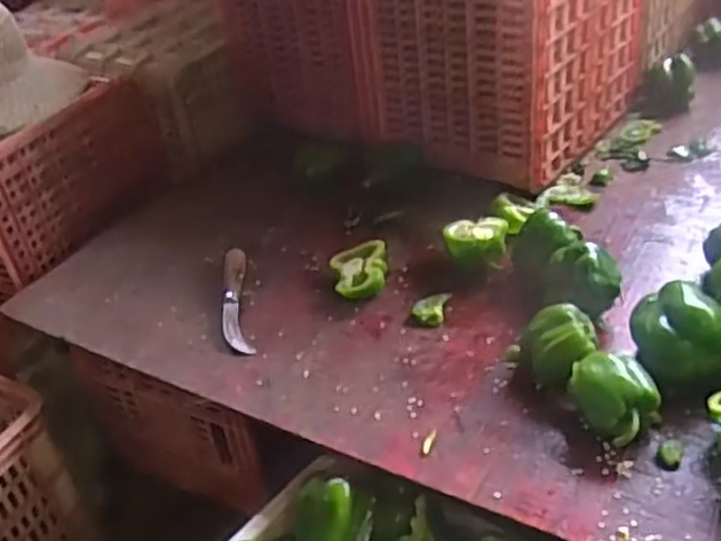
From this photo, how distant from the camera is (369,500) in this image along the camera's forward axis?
723mm

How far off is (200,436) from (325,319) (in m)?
0.283

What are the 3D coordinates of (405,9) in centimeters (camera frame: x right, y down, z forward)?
(6.5, -37.4, 109.7)

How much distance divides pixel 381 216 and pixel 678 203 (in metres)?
0.407

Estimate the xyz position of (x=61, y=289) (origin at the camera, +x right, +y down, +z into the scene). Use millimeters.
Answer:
(-415, 26, 1061)

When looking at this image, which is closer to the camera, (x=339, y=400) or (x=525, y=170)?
(x=339, y=400)

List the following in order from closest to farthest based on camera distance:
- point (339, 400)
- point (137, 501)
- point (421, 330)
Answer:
point (339, 400) → point (421, 330) → point (137, 501)

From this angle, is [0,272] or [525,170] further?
[0,272]

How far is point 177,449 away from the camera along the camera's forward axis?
108.7cm

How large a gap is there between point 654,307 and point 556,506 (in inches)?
9.20

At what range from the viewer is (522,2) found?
0.955 meters

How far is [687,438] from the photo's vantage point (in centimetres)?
71.0

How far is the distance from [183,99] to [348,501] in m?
0.905

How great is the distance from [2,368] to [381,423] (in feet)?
2.547

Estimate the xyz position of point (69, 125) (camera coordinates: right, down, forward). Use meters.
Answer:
(-0.467, -0.232, 1.224)

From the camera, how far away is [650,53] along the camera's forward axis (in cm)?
133.8

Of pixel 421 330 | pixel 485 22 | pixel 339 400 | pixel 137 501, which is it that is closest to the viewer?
pixel 339 400

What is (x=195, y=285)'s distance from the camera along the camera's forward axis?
1004 millimetres

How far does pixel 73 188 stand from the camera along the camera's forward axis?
1253 millimetres

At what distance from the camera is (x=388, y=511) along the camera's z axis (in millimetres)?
730

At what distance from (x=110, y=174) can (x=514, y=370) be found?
82.0 centimetres

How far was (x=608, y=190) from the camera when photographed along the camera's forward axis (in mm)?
1095
